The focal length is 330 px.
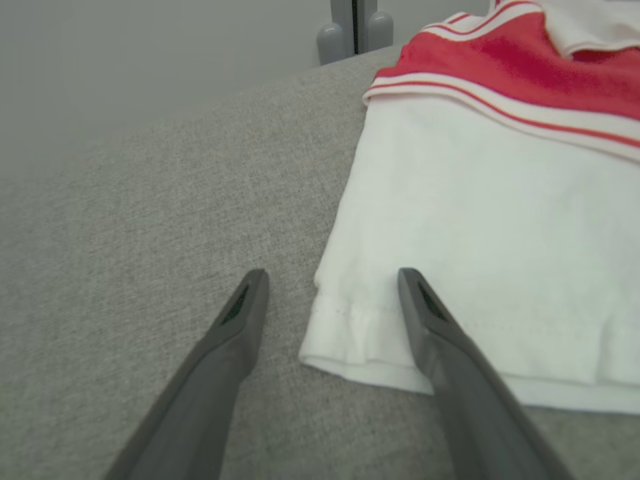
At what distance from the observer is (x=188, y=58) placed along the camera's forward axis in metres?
0.445

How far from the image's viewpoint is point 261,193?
0.130 meters

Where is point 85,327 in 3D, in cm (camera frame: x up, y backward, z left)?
(-2.8, -10.8, 7.6)

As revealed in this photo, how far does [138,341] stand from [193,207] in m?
0.054

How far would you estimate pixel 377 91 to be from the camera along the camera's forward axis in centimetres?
14.5

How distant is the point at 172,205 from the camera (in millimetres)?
133

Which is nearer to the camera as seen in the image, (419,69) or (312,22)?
(419,69)

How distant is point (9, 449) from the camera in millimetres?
90

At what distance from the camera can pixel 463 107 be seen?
0.138 metres

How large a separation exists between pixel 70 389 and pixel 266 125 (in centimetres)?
12.3

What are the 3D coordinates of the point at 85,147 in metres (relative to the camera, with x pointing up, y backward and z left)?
(0.046, -0.170, 0.118)

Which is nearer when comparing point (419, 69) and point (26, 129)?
point (419, 69)

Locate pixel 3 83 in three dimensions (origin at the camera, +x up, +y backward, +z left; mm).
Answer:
(189, -401, 381)

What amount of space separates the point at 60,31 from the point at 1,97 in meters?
0.121

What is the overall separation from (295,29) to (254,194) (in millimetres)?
415

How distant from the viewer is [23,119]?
1.452ft

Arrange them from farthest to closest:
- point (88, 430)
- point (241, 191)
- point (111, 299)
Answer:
1. point (241, 191)
2. point (111, 299)
3. point (88, 430)

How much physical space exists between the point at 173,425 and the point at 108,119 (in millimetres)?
538

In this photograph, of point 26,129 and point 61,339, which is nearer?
point 61,339

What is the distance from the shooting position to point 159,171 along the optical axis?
0.479 ft

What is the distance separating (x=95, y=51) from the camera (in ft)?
1.336

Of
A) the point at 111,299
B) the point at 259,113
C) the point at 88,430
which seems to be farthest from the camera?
the point at 259,113

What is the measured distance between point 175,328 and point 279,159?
0.252 feet
